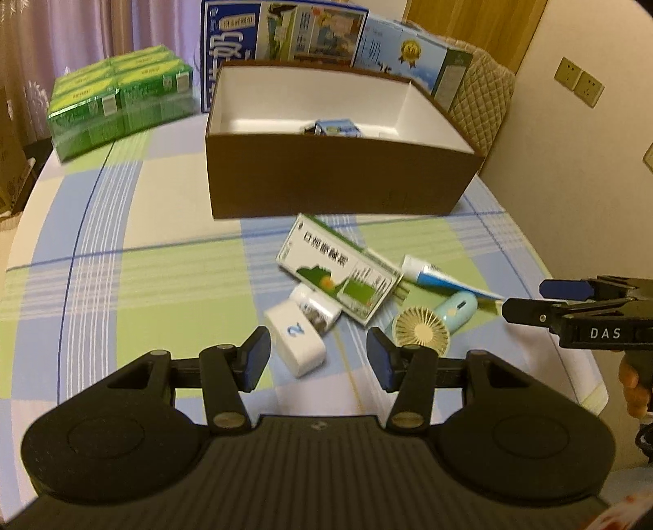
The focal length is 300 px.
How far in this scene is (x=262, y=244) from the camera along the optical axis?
34.4cm

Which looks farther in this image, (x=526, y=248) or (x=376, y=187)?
(x=526, y=248)

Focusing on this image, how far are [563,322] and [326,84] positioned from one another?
488mm

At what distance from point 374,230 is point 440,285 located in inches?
4.34

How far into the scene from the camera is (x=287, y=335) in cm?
23.3

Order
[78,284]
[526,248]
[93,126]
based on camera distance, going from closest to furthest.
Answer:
[78,284] < [93,126] < [526,248]

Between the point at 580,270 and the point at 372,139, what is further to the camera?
the point at 580,270

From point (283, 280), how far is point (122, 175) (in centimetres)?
29.5

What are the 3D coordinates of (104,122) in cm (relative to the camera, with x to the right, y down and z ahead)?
(-34.9, -22.2, 36.7)

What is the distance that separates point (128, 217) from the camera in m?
0.33

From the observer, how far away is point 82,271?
0.899 ft

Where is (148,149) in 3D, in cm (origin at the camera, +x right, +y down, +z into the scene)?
(-27.5, -17.8, 41.2)

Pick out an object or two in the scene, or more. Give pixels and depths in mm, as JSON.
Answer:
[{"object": "small white bottle", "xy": [316, 309], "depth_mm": 279}, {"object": "checked tabletop", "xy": [122, 228], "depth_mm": 319}, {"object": "brown box", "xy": [338, 179], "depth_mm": 337}]

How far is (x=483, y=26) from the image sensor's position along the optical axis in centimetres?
57.2

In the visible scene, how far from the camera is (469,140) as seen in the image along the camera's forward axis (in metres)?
0.37

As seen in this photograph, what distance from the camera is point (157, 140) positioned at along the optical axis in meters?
0.43

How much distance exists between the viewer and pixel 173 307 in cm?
27.8

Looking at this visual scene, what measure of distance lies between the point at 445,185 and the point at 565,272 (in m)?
0.74
